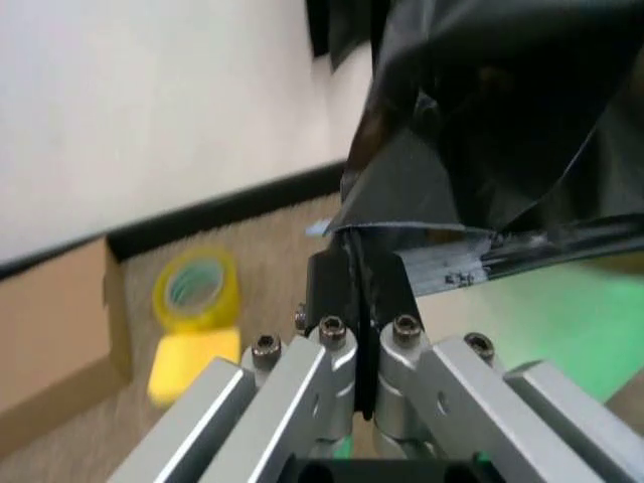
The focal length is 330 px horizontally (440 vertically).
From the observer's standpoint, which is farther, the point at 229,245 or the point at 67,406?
the point at 229,245

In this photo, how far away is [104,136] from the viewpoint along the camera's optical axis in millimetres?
500

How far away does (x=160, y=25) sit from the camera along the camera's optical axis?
452mm

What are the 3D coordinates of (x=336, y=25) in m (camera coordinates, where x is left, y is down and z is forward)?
(-0.022, -0.229, 0.456)

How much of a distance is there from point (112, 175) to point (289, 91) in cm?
31.1

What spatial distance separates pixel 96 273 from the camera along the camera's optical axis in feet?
1.60

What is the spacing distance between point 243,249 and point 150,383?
0.783 feet

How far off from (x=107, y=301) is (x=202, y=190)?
8.42 inches

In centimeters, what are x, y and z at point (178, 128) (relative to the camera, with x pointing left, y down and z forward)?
(23.1, -14.0, 52.8)

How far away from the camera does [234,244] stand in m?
0.61

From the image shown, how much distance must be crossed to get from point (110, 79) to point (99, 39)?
0.04 metres

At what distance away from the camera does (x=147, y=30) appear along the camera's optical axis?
450 millimetres

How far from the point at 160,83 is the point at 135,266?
9.99 inches

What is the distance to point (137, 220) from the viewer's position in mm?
594

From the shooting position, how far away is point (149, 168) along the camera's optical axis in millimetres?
547

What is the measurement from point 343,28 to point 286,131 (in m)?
0.17

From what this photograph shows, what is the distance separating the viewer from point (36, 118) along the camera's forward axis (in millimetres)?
462

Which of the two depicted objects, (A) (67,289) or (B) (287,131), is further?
(B) (287,131)

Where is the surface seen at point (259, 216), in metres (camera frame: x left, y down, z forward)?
(0.123, -0.040, 0.656)

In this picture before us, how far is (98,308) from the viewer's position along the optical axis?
0.45 metres
